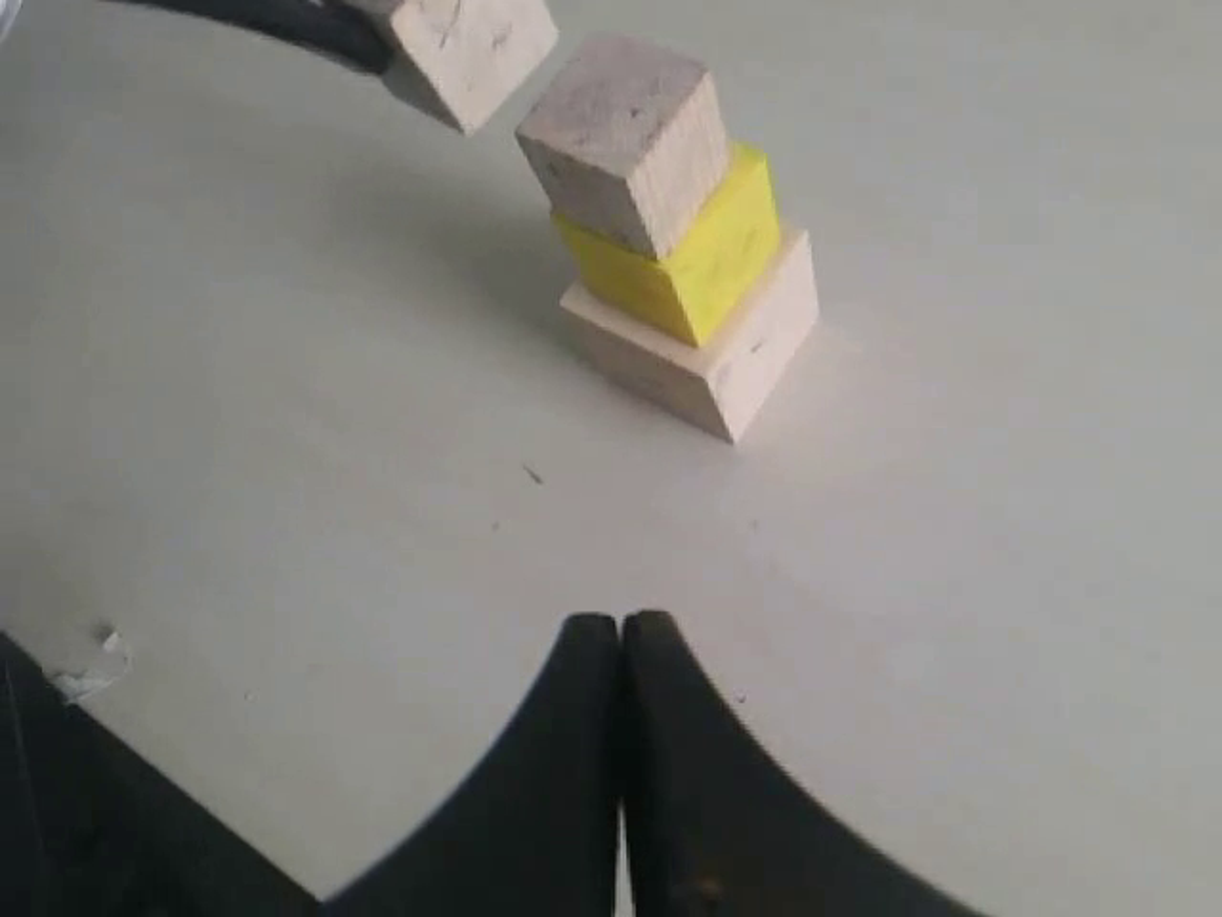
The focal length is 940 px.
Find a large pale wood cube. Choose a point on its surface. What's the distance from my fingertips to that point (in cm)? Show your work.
Where the fingertips would meet: pixel (619, 686), depth: about 12.0 cm
Large pale wood cube: pixel (718, 383), depth: about 40.2 cm
Ahead = object depth - fingertip depth = 40.2 - 12.0 = 28.2 cm
Right of the fingertips: about 4.6 cm
Down from the fingertips: about -5.0 cm
Distance = sqrt(ahead^2 + right^2 + down^2) = sqrt(28.2^2 + 4.6^2 + (-5.0)^2) = 29.0 cm
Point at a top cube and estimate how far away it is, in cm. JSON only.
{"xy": [625, 144], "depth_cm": 30.4}
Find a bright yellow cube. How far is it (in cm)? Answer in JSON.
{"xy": [684, 291], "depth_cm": 35.4}
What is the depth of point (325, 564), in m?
0.501
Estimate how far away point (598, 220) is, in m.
0.341
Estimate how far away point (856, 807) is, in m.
0.386
